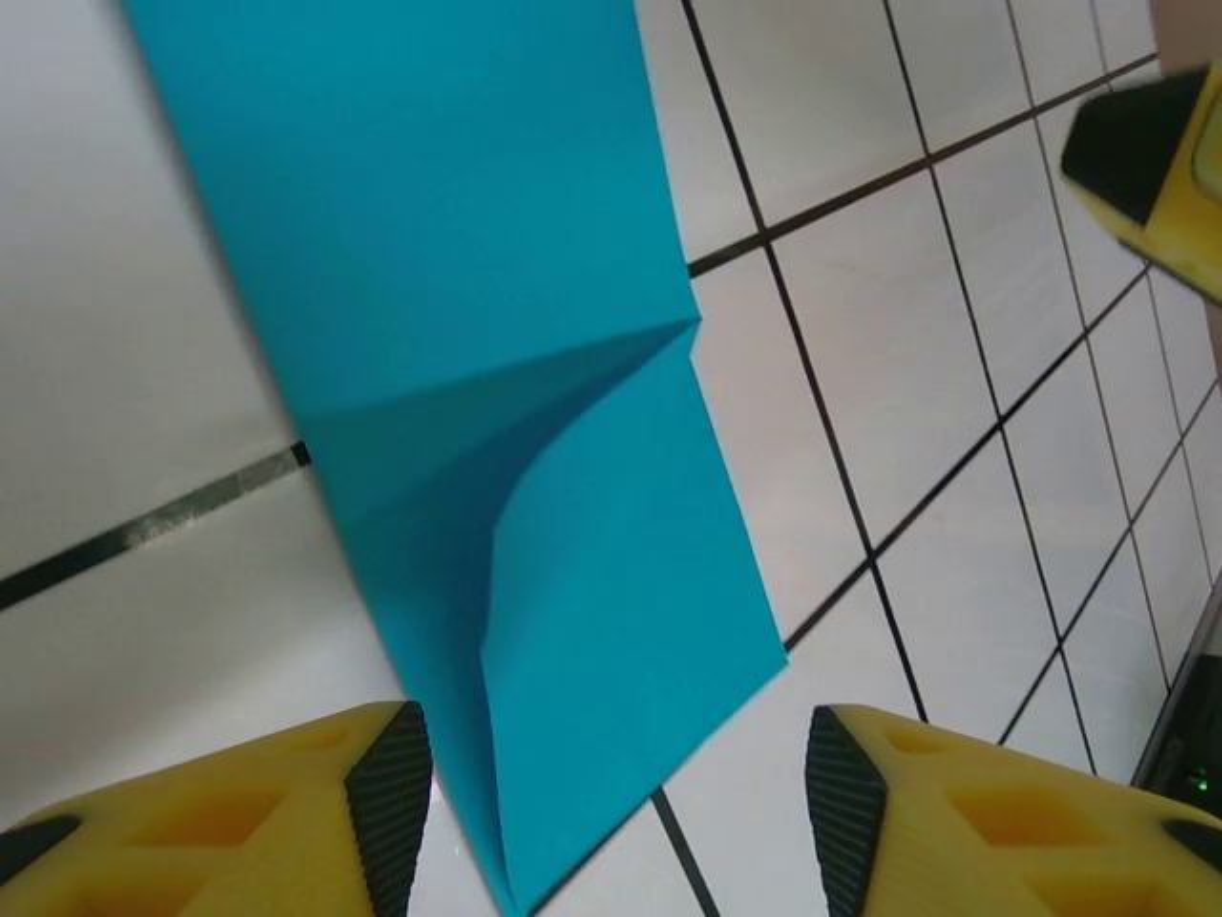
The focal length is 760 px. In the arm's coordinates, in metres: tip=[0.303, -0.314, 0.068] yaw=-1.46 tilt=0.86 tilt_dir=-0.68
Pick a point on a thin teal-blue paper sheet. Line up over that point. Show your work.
Thin teal-blue paper sheet: pixel (430, 180)
Going straight down, the gripper lands at: (418, 676)
Error right in the image ≈ -0.002 m
Error up in the image ≈ 0.093 m
Image right, in the arm's axes = (cos(yaw), sin(yaw)) = (cos(-1.46), sin(-1.46)) = (0.111, -0.994)
Image up, in the arm's axes = (-sin(yaw), cos(yaw)) = (0.994, 0.111)
Move = error right × image right + error up × image up = -0.002 × (0.111, -0.994) + 0.093 × (0.994, 0.111) = (0.092, 0.012) m
Goal = tip + move = (0.303, -0.314) + (0.092, 0.012) = (0.395, -0.302) m
Length of the move = √(0.092² + 0.012²) = 0.093 m
Lined up before moving (within 0.02 m)? 0.093 ≥ 0.02, so no
